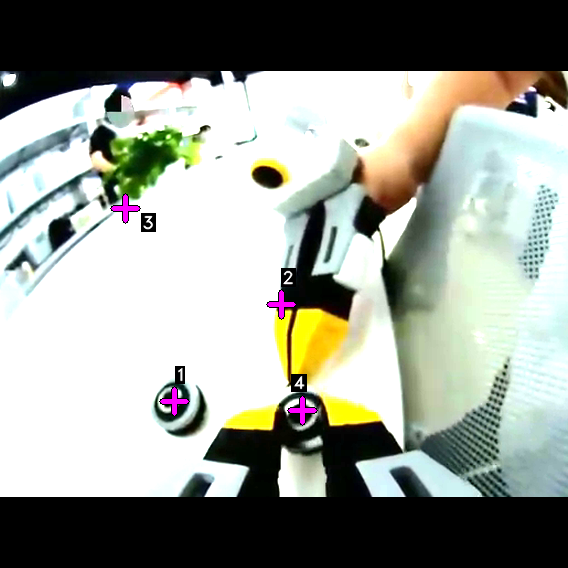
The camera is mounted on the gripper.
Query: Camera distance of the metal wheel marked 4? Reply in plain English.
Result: 11.7 centimeters from the camera.
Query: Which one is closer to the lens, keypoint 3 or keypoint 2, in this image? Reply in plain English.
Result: That would be keypoint 2.
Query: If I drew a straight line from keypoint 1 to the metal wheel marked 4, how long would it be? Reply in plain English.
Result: Just about 8.7 centimeters.
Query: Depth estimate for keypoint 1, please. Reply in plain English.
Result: The depth is 13.2 centimeters.
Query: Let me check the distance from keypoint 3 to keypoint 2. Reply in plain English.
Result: That's roughly 132.7 centimeters.
